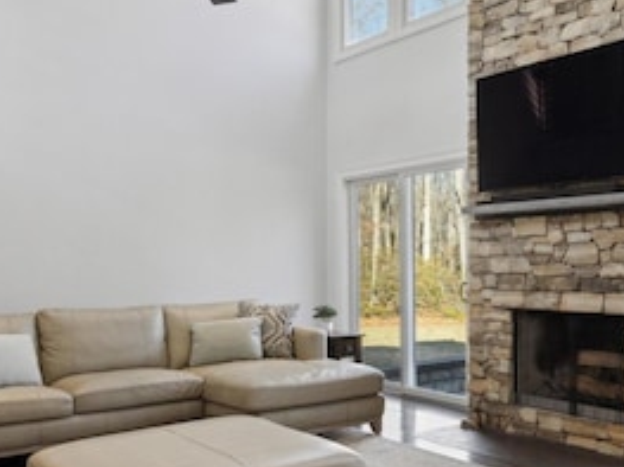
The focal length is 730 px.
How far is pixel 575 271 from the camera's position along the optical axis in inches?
175

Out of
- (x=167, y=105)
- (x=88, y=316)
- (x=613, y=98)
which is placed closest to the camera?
(x=613, y=98)

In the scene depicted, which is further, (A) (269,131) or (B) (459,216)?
(A) (269,131)

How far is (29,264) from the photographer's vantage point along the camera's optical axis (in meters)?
6.06

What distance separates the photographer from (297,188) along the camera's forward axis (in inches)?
285

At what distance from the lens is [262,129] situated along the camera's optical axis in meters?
7.09

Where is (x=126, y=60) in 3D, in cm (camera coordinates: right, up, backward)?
(-143, 140, -649)

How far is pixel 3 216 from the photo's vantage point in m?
5.99

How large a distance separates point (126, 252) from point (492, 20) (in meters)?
3.46

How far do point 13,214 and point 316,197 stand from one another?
8.42ft

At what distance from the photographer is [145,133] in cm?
654

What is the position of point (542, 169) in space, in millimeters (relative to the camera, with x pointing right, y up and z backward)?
(1515, 427, -4606)

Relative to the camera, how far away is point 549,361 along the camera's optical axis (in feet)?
15.6

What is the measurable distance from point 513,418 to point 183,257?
3.21 metres

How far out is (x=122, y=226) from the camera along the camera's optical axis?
252 inches

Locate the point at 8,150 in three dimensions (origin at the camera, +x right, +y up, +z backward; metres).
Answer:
(-2.14, 0.60, -6.03)

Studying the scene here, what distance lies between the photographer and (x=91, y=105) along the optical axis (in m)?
6.35

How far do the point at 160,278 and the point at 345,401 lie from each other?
2.23m

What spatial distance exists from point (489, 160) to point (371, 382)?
5.83ft

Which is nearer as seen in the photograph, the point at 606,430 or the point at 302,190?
the point at 606,430

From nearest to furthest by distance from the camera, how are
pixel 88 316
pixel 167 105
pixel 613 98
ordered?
1. pixel 613 98
2. pixel 88 316
3. pixel 167 105

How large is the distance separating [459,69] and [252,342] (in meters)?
2.70

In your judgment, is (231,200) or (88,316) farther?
(231,200)
